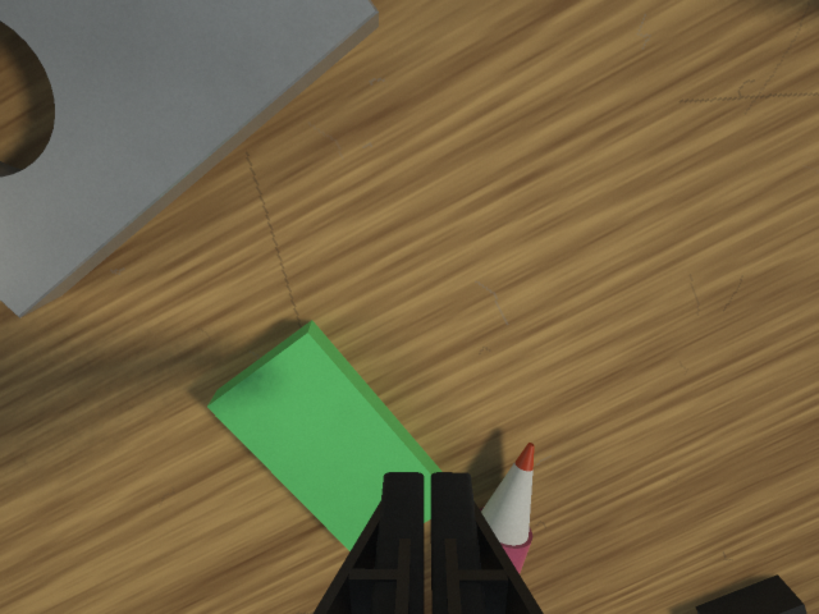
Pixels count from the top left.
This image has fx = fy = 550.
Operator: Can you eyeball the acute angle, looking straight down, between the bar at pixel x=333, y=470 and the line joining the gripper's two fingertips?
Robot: 55 deg.
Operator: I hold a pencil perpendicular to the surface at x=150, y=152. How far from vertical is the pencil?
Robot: 0 deg.
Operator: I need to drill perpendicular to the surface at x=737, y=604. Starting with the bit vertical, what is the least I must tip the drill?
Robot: 90 deg.
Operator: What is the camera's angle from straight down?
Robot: 18 deg.
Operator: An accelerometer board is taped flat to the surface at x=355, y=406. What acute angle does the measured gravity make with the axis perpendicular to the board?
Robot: 0 deg.
